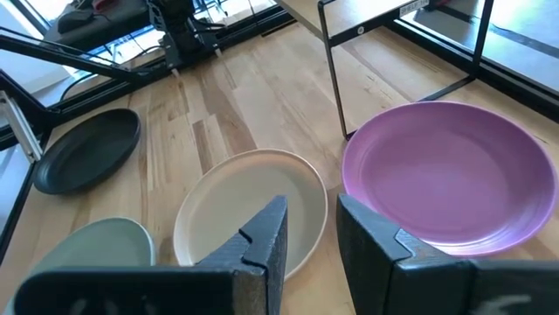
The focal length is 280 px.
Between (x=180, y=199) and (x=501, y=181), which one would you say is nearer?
(x=501, y=181)

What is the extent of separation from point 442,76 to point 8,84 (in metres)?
0.79

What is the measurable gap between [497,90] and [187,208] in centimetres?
43.3

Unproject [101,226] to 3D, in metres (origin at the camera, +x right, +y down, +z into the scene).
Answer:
(-0.249, 0.092, 0.382)

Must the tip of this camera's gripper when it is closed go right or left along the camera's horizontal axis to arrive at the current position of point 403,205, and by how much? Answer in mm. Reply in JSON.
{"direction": "right", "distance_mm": 115}

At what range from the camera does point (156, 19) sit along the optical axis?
22.94 inches

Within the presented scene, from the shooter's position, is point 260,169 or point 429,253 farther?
point 260,169

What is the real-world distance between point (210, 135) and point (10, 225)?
352mm

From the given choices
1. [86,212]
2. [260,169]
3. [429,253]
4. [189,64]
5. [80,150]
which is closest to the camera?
[429,253]

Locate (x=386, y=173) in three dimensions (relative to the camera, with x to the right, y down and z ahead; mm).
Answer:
(117, 18, 329)

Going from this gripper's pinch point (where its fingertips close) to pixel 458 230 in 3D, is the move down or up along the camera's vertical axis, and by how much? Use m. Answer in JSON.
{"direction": "down", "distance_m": 0.050}

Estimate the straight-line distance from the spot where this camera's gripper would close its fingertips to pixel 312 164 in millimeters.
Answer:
268

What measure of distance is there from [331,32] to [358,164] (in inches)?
5.87

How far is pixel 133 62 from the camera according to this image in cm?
73.8

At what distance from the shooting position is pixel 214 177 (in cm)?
38.7

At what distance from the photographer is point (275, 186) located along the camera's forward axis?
0.36m

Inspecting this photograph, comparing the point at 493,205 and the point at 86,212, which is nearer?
the point at 493,205

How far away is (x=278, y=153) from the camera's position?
0.38 m

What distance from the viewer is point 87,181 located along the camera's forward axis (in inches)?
17.39

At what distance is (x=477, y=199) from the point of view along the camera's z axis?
281 millimetres

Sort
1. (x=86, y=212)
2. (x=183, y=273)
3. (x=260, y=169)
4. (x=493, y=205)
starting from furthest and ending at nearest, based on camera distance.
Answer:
(x=86, y=212) > (x=260, y=169) > (x=493, y=205) > (x=183, y=273)

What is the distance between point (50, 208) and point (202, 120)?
283 mm

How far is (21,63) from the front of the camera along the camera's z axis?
1715mm

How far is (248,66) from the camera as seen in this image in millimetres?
587

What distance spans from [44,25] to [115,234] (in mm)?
3208

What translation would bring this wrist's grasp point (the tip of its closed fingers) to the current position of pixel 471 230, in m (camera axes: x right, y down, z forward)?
(0.163, 0.049, 0.154)

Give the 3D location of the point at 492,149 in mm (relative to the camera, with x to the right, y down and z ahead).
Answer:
(227, -10, 308)
